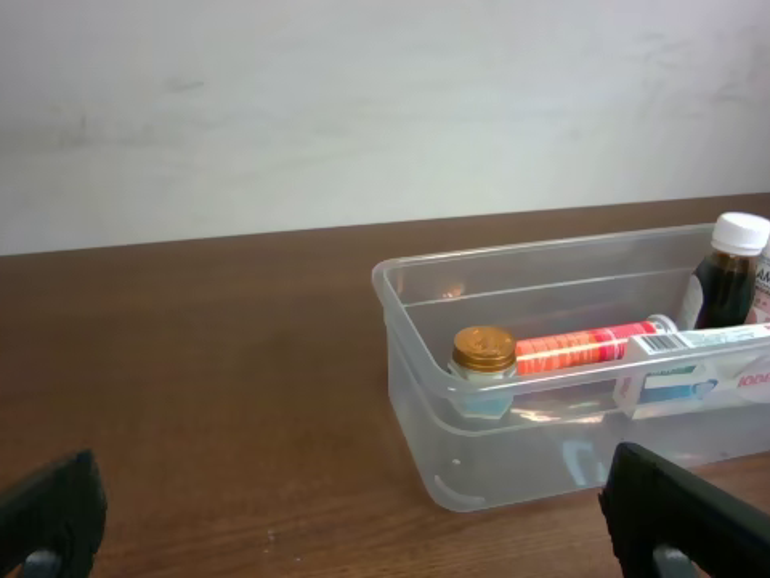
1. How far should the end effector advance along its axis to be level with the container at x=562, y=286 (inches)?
10.2 in.
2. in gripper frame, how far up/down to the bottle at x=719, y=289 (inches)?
Go 3.3 in down.
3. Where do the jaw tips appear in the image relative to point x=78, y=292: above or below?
The jaw tips appear below point x=78, y=292 in the image.
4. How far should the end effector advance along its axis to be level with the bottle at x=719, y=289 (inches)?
9.9 in.
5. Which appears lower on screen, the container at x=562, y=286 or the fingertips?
The fingertips are lower in the picture.
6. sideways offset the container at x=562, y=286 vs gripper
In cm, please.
My estimate is 14.2 cm to the right.
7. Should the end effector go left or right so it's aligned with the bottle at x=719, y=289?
Right.
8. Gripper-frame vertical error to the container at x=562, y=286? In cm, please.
The gripper should go 8.6 cm down.
